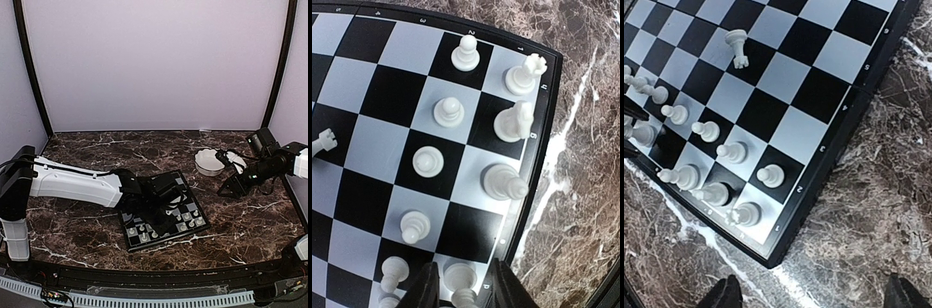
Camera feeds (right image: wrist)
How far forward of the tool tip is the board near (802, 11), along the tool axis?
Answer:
The gripper's remaining advance to be level with the board near (802, 11) is 19.4 centimetres.
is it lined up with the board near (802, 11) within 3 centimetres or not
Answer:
Nope
